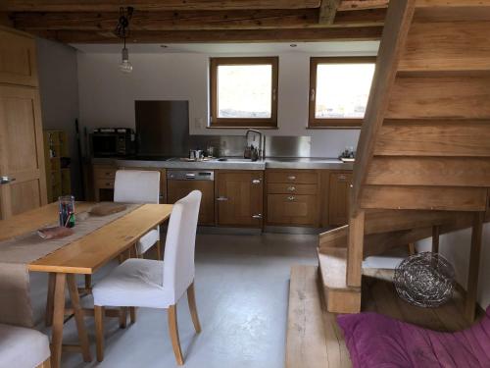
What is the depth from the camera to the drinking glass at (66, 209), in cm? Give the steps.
Edge pixels: (67, 195), (67, 227)
True size parallel to the image plane ≈ 19.0 cm
Size in the image = 227 - 195 = 32 px
Focal length ≈ 410 px
Distance from the camera = focal length * true size / size in the image = 410 * 19.0 / 32 = 243.4 cm
